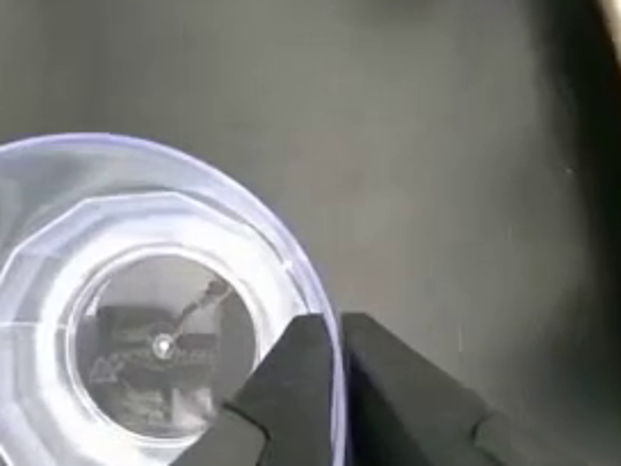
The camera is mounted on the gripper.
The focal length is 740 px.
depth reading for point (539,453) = 67 mm
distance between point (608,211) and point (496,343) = 80 mm
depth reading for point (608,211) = 321 mm
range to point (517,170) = 326 mm
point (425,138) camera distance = 328 mm
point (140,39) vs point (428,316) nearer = point (428,316)
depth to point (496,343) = 291 mm
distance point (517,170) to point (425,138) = 41 mm
